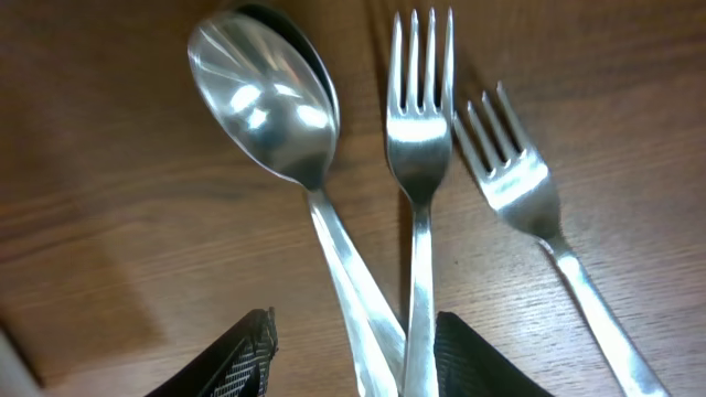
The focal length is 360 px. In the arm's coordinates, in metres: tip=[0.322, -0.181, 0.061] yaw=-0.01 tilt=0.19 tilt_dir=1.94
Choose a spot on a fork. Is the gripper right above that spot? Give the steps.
Fork: pixel (513, 176)
Going straight down, the gripper lands at: (361, 235)
Gap right in the image ≈ 0.062 m
Gap up in the image ≈ 0.029 m
Image right, in the arm's axes = (cos(yaw), sin(yaw)) = (cos(-0.01), sin(-0.01)) = (1.000, -0.010)
Image up, in the arm's axes = (-sin(yaw), cos(yaw)) = (0.010, 1.000)
Move = gap right × image right + gap up × image up = 0.062 × (1.000, -0.010) + 0.029 × (0.010, 1.000) = (0.062, 0.028) m
Goal = tip + move = (0.322, -0.181) + (0.062, 0.028) = (0.384, -0.153) m
Length of the move = √(0.062² + 0.028²) = 0.068 m
Lined up (within 0.02 m)? 0.068 ≥ 0.02, so no
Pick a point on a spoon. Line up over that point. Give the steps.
Spoon: pixel (270, 99)
Going straight down, the gripper lands at: (361, 235)
Gap right in the image ≈ -0.034 m
Gap up in the image ≈ 0.059 m
Image right, in the arm's axes = (cos(yaw), sin(yaw)) = (cos(-0.01), sin(-0.01)) = (1.000, -0.010)
Image up, in the arm's axes = (-sin(yaw), cos(yaw)) = (0.010, 1.000)
Move = gap right × image right + gap up × image up = -0.034 × (1.000, -0.010) + 0.059 × (0.010, 1.000) = (-0.033, 0.059) m
Goal = tip + move = (0.322, -0.181) + (-0.033, 0.059) = (0.289, -0.122) m
Length of the move = √((-0.033)² + 0.059²) = 0.068 m
Already lined up (within 0.02 m)? 0.068 ≥ 0.02, so no
